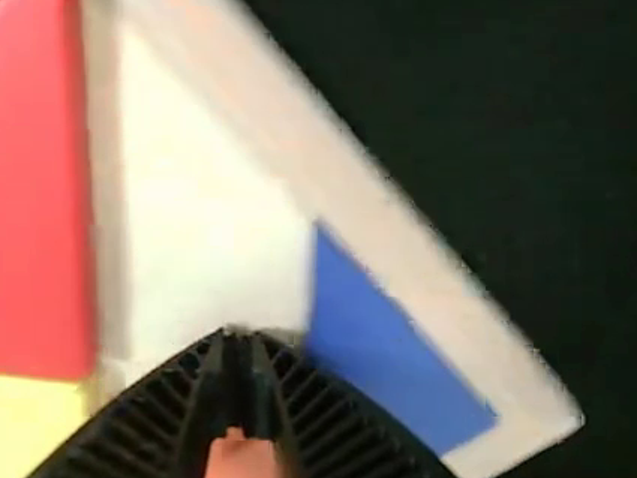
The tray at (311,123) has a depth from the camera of 105 mm.
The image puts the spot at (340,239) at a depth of 113 mm.
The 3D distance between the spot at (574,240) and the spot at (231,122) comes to 59 mm.
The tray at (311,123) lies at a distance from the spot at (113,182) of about 34 mm.
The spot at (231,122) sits 106 mm from the camera.
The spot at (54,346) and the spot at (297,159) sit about 56 mm from each other.
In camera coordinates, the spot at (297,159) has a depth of 108 mm.
